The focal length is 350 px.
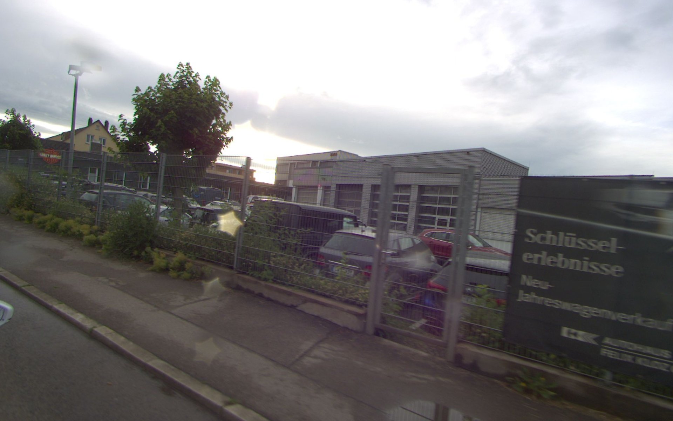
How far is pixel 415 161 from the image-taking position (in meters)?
25.9

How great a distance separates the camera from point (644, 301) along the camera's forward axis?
120 inches

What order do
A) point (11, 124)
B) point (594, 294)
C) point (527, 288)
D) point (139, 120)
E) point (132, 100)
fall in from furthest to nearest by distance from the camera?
point (11, 124) → point (139, 120) → point (132, 100) → point (527, 288) → point (594, 294)

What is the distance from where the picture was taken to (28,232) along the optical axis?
8871 millimetres

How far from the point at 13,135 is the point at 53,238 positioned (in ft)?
61.4

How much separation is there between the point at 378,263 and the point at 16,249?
283 inches

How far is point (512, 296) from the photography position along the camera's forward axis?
3.63 m

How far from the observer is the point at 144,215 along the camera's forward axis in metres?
7.11

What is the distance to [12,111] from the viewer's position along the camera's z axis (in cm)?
2121

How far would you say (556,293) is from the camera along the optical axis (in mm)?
3420

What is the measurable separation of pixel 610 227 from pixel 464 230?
51.3 inches

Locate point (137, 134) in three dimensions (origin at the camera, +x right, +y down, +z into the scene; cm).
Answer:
(-615, -251, 1061)

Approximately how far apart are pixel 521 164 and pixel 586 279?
24947 millimetres

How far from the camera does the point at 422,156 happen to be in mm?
25412

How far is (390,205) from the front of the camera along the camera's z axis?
4407mm

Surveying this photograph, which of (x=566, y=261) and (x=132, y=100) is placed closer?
(x=566, y=261)

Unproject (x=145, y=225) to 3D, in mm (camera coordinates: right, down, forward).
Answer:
(-3826, 104, 6873)

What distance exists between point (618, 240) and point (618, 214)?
245 millimetres

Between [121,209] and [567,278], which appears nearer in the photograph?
[567,278]

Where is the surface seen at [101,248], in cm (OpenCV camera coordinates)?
(-524, 62, 766)

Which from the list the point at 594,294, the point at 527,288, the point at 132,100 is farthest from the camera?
the point at 132,100

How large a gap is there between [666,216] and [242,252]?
5.30 meters

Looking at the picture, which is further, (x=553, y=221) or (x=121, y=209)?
(x=121, y=209)
